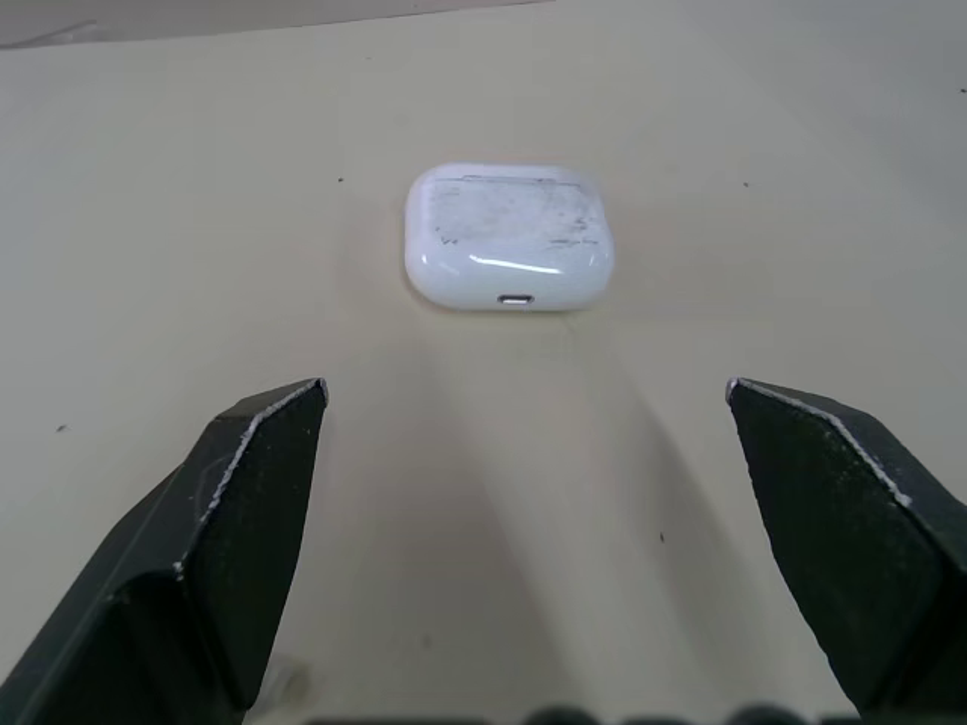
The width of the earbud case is 5.1 centimeters.
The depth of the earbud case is 14.1 centimeters.
